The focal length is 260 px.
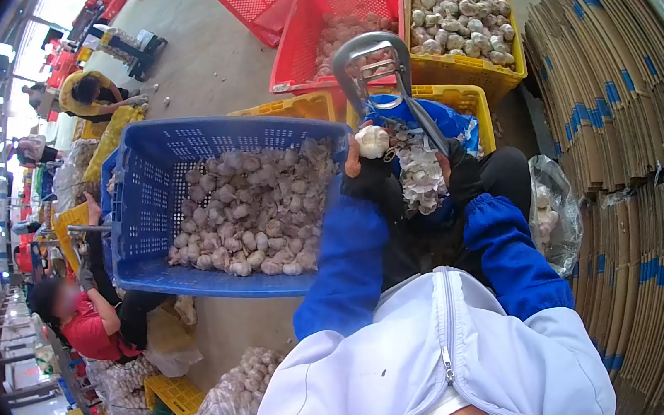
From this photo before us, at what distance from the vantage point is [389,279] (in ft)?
1.573

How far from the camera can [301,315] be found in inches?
13.81

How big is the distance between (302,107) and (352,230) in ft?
1.681

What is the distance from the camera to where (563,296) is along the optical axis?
23.2 centimetres

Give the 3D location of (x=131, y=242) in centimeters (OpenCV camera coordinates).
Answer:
(-48.7, 7.8, 46.8)

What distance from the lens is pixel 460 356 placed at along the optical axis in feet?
0.637

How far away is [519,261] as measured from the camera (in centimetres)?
31.5

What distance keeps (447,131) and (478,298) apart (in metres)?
0.372

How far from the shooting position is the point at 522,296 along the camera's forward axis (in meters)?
0.274

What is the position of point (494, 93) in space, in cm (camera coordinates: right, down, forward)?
(56.8, -41.0, 70.0)

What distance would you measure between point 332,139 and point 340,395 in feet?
1.828

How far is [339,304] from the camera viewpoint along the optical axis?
0.348m

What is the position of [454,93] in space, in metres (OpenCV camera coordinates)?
(0.335, -0.319, 0.596)

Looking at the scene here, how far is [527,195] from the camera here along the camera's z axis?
39.7cm

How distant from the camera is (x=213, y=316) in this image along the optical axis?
115.7cm

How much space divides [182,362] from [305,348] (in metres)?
1.319

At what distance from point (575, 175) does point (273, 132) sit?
877 mm

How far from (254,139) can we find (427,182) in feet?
1.477
